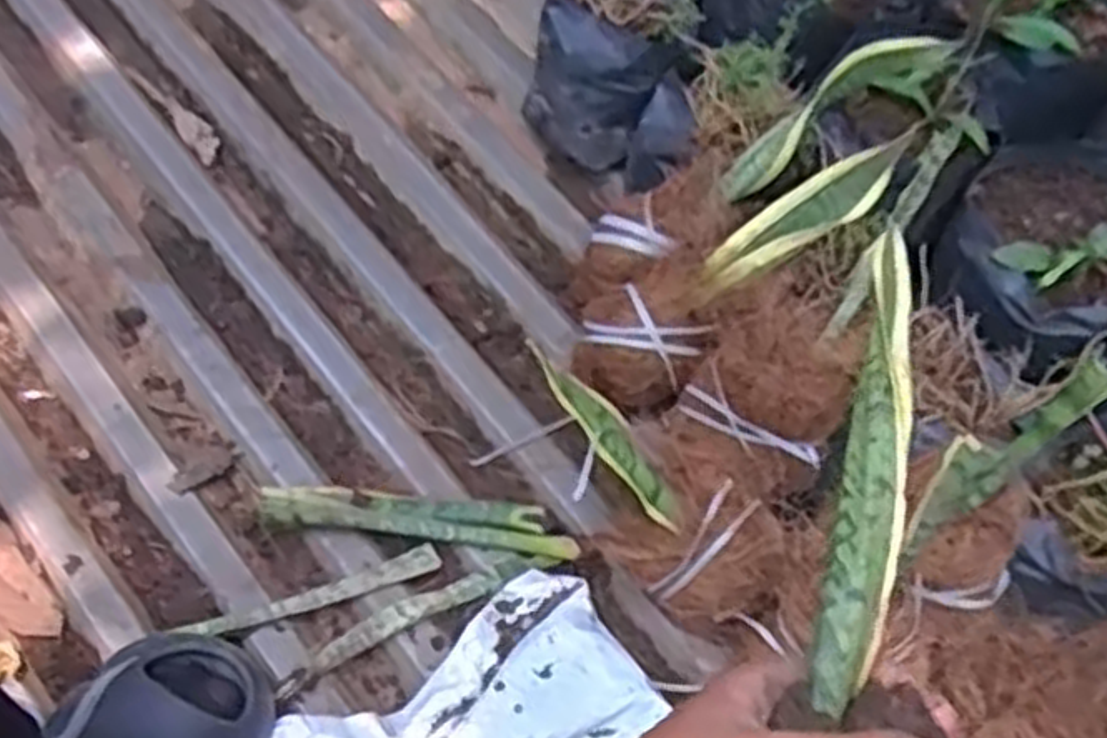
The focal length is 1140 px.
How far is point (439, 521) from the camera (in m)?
0.801
